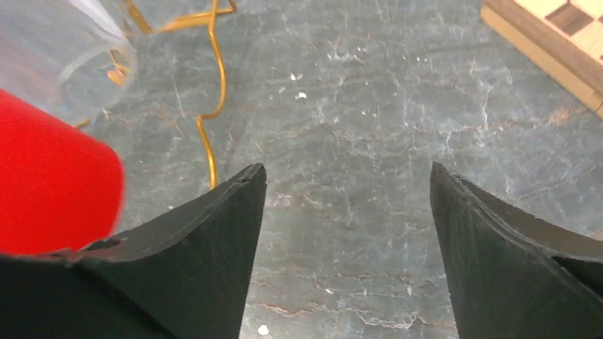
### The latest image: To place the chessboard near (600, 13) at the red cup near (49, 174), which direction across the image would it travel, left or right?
Left.

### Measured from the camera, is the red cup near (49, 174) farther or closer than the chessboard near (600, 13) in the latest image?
Closer.

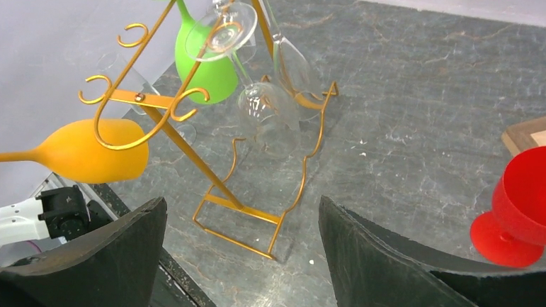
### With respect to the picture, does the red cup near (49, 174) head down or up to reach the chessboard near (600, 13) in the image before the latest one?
Up.

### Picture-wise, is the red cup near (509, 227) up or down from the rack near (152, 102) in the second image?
Down.

